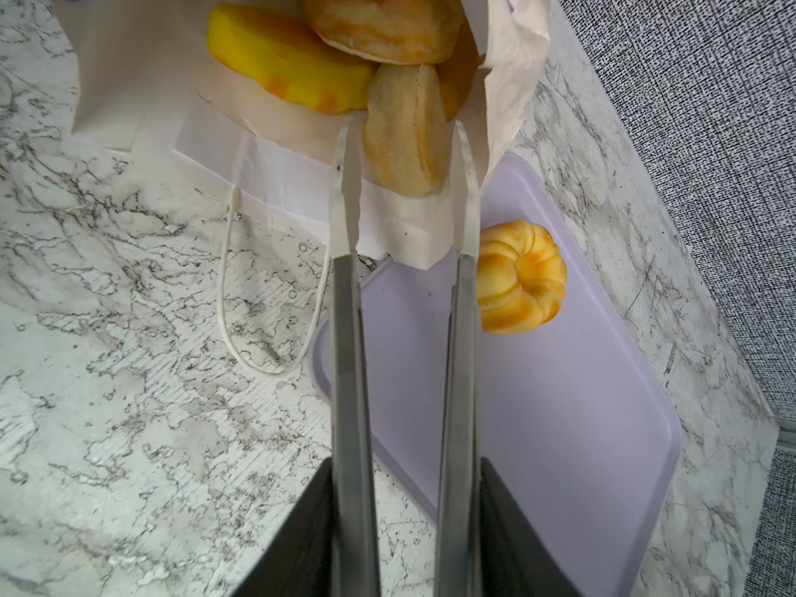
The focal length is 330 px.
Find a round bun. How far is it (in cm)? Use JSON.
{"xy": [385, 25], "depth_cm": 18.1}
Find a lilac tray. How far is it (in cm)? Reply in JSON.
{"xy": [541, 413], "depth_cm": 30.7}
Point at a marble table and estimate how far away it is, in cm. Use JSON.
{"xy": [75, 362], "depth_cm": 17.0}
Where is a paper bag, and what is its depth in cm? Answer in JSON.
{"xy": [308, 170], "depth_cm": 23.5}
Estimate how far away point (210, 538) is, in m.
0.188
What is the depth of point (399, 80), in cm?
19.8
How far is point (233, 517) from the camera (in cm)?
19.4
